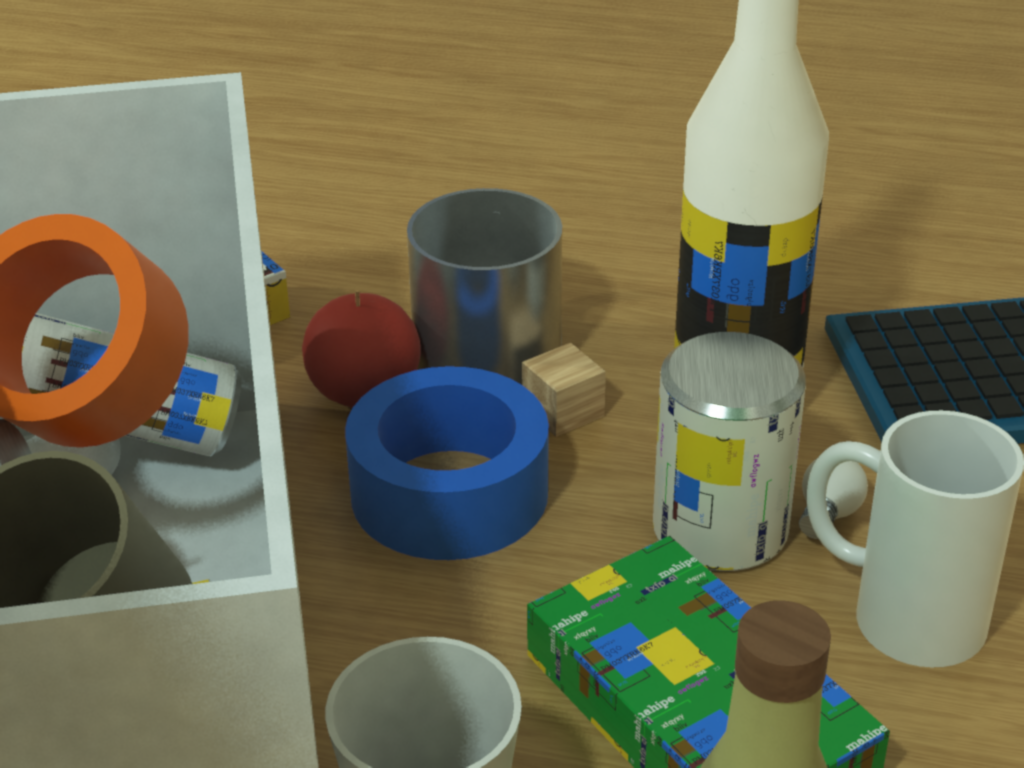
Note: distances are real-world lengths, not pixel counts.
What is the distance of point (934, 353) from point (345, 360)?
1.171 ft

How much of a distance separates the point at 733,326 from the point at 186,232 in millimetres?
307

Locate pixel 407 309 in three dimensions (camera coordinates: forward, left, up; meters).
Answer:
(1.126, 0.068, 0.048)

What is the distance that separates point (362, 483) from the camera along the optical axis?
931mm

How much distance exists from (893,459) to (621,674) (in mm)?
175

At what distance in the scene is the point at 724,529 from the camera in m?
0.90

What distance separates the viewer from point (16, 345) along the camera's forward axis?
0.85 metres

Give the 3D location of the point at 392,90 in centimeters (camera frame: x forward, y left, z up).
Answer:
(137.4, 9.5, 23.3)

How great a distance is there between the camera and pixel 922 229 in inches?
47.21

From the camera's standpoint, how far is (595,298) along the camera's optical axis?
3.722 ft

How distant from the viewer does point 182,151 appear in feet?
3.04

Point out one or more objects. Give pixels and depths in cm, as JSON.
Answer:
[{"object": "can", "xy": [728, 448], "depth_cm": 86.9}, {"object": "block", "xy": [566, 387], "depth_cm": 100.0}]

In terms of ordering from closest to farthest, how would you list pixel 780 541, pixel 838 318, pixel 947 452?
pixel 947 452
pixel 780 541
pixel 838 318

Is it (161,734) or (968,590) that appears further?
(968,590)

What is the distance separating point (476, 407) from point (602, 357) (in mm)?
127

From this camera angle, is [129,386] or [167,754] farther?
[129,386]

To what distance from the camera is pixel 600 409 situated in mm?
1027

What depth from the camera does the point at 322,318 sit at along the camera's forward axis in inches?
39.94
